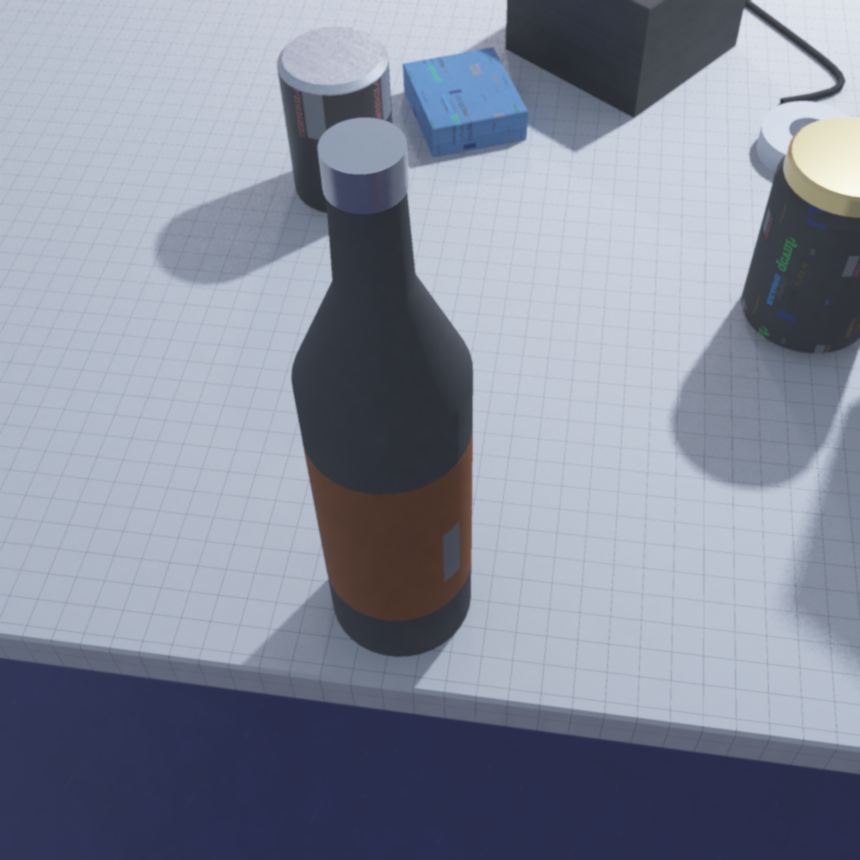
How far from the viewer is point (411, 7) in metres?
0.968

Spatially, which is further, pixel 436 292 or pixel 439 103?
pixel 439 103

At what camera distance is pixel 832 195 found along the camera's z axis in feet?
2.020

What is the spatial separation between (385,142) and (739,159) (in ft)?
1.731

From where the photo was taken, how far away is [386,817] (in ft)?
4.601

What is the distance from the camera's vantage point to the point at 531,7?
87.4 cm

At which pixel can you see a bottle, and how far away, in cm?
(385, 411), 43.6 cm

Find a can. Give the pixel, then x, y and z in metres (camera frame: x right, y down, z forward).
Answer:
(328, 95), at (-0.065, -0.215, 0.718)

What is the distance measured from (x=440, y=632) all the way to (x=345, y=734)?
94.4 cm

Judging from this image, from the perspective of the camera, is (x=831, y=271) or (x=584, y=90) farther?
(x=584, y=90)

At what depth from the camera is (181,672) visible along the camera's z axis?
60.3cm

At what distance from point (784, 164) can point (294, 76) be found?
1.023ft

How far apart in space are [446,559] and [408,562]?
0.075 ft

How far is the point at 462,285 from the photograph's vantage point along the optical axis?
75.8 cm

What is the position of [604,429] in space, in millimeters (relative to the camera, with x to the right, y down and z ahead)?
(106, 0, 679)

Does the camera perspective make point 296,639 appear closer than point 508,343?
Yes

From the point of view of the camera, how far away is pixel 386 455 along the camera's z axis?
449 mm

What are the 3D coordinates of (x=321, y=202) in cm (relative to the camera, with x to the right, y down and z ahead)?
(-7.7, -16.1, 79.2)

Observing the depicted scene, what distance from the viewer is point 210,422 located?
2.264 feet
